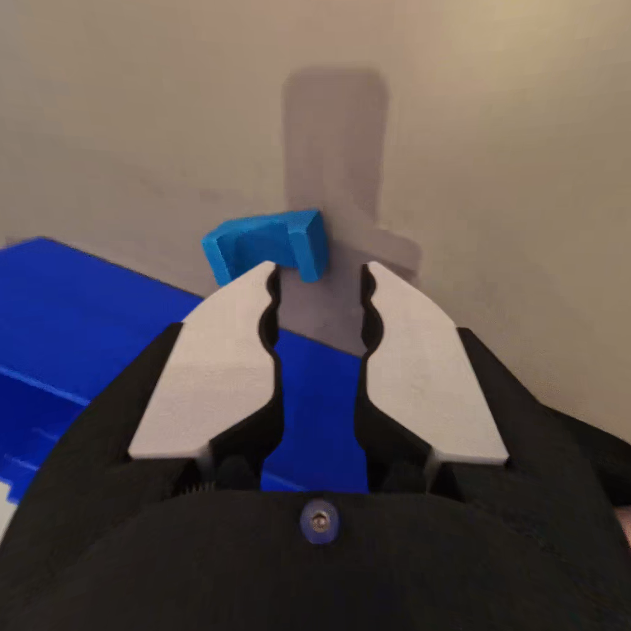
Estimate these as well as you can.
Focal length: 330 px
Query: Could you estimate how far point column 462, row 385 is from the camera? Tell me briefly.
Result: 0.077 meters, roughly.
Query: Could you estimate how far point column 308, row 262 is from the camera? Tell me briefly.
Result: 0.168 meters, roughly.
Query: Could you estimate how far point column 488, row 290 is from the camera? Tell me briefly.
Result: 0.184 meters, roughly.
